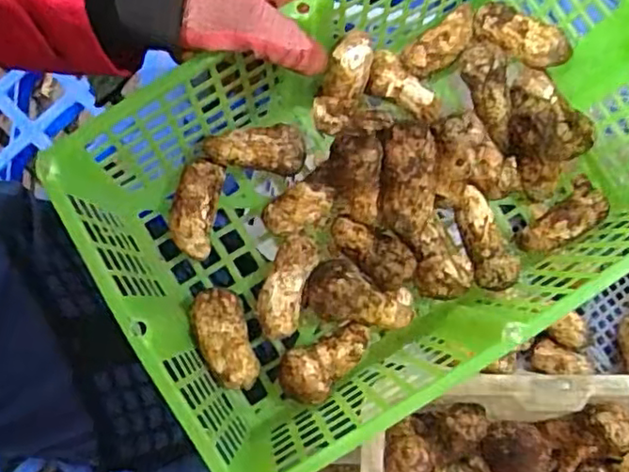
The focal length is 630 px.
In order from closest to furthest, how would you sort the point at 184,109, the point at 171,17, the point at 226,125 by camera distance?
the point at 171,17
the point at 184,109
the point at 226,125

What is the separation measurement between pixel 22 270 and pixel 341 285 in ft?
0.684

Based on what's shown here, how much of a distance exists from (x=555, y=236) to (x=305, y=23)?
21.5 cm

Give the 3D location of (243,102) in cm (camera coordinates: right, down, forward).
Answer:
(-4.6, -8.6, 40.4)

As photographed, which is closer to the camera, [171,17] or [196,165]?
[171,17]

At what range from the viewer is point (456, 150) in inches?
15.45

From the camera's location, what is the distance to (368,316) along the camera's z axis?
39.9 centimetres

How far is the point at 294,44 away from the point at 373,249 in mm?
137

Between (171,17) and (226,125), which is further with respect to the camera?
(226,125)

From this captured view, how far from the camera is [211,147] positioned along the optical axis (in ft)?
1.314

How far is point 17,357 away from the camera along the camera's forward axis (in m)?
0.397

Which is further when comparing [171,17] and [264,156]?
[264,156]

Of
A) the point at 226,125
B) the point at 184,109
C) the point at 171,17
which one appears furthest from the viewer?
the point at 226,125

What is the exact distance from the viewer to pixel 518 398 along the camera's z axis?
1.264ft

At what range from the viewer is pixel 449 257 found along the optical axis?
15.69 inches

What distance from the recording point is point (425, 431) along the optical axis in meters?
0.446

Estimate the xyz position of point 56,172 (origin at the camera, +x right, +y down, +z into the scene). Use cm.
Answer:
(-13.6, -3.4, 33.0)

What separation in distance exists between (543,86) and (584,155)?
0.207 ft

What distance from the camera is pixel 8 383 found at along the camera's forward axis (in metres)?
0.400

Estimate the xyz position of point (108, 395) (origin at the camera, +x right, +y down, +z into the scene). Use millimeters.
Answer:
(-136, 105, 411)

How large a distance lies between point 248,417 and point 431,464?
0.126m

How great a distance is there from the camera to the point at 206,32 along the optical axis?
1.051ft

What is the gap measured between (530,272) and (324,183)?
0.504 feet
